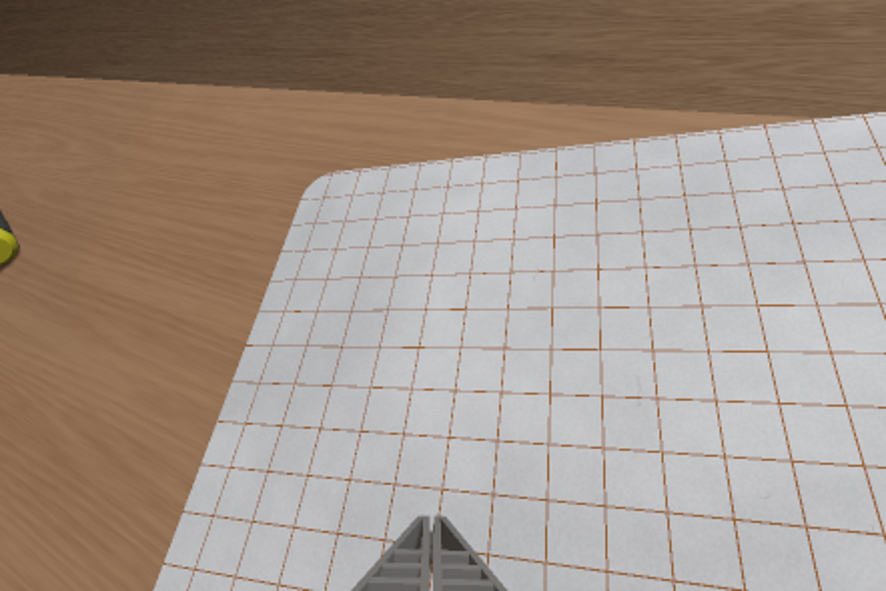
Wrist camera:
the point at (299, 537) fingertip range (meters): 0.041
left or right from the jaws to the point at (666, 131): right
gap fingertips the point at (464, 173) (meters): 0.130
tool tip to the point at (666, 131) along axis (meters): 0.068
